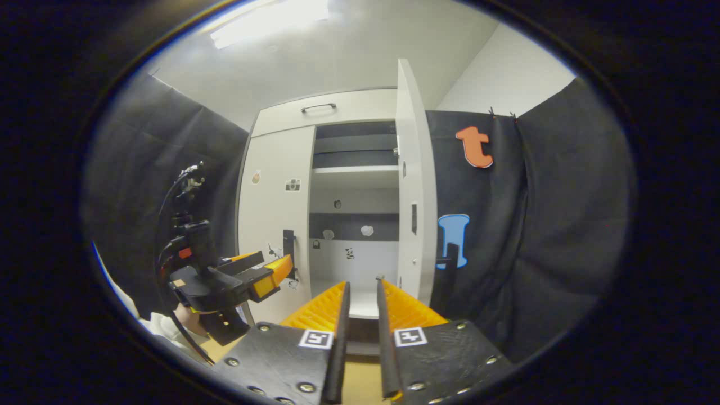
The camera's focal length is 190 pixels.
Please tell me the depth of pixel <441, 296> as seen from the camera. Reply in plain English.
The camera is 728 mm from pixel <441, 296>.
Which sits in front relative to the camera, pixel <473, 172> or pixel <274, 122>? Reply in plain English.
Pixel <274, 122> is closer to the camera.
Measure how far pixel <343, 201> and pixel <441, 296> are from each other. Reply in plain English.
Best guess: 705 mm.
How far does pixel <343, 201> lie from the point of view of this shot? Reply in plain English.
Somewhere near 727 mm.
